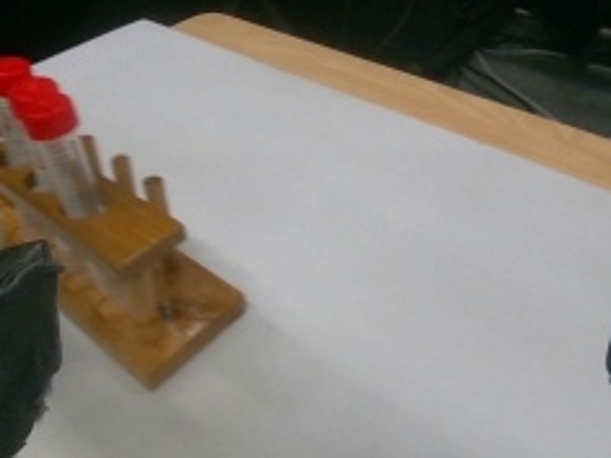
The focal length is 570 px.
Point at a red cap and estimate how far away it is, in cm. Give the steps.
Position in the image: (48, 115)
Edge pixels: (26, 128), (72, 105)
Span in the image = √((72 − 26)² + (128 − 105)²) = 51 px
Actual span ≈ 1.9 cm
Distance from the camera = focal length × actual span ÷ span in the image = 570 × 1.9 ÷ 51 = 21.2 cm
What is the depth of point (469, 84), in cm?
174.3
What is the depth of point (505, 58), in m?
1.863
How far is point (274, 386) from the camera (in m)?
0.273
